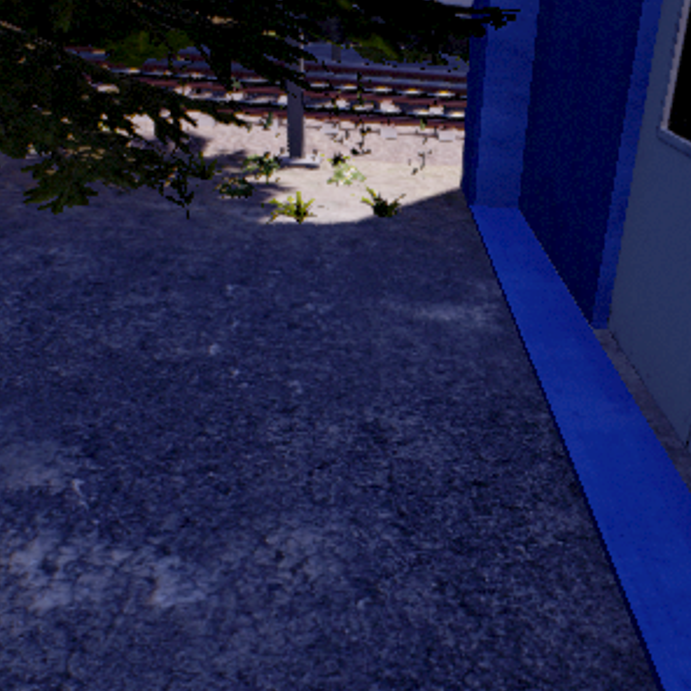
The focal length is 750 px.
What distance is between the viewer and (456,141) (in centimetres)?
1012

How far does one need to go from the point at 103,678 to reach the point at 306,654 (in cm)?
62

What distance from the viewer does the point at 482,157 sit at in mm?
7350

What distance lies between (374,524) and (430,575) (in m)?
0.38

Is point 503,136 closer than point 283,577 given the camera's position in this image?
No

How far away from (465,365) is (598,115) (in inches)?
75.7

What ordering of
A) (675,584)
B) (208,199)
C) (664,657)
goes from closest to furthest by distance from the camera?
(664,657) → (675,584) → (208,199)

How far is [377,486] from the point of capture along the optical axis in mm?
3365

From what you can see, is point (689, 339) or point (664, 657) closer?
point (664, 657)

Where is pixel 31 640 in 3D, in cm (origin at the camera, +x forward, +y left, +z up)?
(266, 99, -98)

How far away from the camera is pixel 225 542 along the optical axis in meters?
3.06

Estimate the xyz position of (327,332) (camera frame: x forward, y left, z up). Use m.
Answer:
(4.86, 0.07, 0.07)

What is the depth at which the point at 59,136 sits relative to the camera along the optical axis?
17.5 ft

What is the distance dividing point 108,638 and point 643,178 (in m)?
3.55

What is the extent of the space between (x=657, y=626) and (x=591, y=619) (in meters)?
0.24

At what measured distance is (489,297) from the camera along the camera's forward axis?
5.43m

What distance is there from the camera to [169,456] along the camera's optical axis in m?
3.63

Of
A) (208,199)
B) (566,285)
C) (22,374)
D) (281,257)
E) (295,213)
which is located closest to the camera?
(22,374)

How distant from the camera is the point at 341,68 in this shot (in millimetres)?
16134

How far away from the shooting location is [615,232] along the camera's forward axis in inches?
179

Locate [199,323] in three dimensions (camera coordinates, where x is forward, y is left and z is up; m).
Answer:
(4.98, 0.86, 0.13)

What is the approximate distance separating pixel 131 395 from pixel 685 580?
9.40 feet

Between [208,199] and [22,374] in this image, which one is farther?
[208,199]
